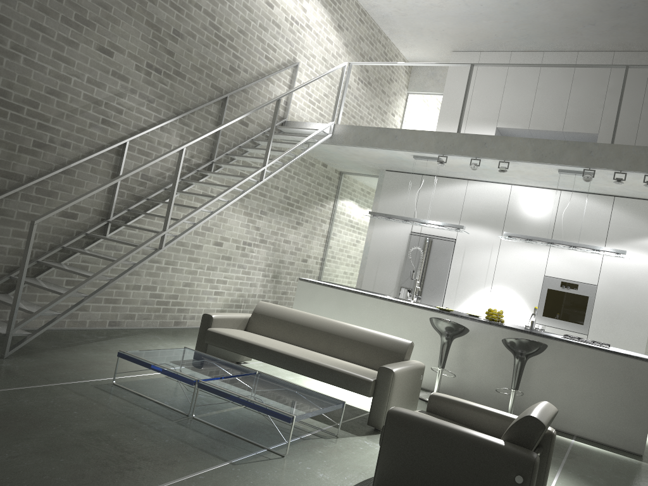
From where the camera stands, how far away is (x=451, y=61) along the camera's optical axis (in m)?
11.4

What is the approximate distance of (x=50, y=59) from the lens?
536cm

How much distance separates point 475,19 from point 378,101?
2484 mm

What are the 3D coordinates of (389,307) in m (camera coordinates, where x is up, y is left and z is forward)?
(-0.82, -0.83, 7.15)

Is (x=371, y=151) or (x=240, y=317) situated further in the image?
(x=371, y=151)

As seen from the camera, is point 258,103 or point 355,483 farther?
point 258,103

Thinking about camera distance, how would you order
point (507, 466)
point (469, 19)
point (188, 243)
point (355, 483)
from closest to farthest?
point (507, 466), point (355, 483), point (188, 243), point (469, 19)

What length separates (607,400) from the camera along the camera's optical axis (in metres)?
5.88

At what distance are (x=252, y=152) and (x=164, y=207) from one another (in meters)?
1.84

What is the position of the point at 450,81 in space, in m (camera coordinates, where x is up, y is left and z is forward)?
(3.28, -2.58, 11.40)

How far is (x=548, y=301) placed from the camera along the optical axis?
8.03 metres

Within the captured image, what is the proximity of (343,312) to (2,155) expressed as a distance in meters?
4.30

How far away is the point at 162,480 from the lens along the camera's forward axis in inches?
115

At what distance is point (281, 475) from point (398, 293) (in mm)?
5974

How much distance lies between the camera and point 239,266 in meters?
8.43

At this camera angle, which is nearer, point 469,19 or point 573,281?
point 573,281

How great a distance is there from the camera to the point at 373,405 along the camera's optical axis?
4.63m

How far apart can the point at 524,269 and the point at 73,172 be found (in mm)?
6161

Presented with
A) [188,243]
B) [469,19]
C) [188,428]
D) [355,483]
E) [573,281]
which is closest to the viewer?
[355,483]

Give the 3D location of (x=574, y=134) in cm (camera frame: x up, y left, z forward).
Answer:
(199, -460, 1030)

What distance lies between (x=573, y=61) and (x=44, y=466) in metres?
10.6

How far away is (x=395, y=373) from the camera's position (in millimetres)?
4610

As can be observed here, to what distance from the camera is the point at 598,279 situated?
25.5ft
